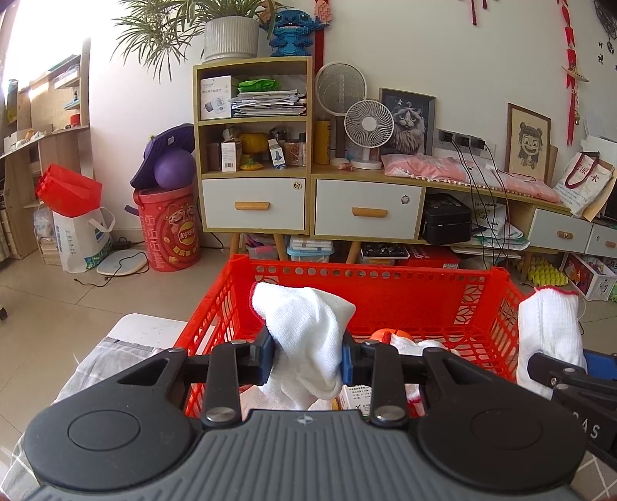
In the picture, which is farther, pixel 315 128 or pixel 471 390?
pixel 315 128

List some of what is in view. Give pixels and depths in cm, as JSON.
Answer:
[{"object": "red basket", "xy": [386, 284], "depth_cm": 35.8}, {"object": "crumpled white glove", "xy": [308, 327], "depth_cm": 12.3}]

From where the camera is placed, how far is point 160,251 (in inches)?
43.07

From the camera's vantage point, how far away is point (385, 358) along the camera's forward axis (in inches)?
3.58

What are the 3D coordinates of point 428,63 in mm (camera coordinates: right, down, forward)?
(522, -833, 911)

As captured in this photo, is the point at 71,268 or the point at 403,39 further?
the point at 71,268

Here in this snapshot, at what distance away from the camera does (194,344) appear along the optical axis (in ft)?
0.770

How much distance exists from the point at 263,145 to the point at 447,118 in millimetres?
792

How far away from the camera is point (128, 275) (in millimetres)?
1096

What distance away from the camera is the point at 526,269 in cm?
106.7

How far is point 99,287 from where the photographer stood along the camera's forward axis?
3.294ft

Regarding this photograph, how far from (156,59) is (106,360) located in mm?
976

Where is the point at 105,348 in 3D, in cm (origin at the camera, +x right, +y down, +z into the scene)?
(-28.5, 12.6, 32.6)

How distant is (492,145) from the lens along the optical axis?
3.407 ft

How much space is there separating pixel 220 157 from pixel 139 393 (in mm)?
991

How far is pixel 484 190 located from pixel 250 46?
0.984 metres

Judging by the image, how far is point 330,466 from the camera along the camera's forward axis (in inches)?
1.75

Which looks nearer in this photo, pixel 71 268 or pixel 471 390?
pixel 471 390
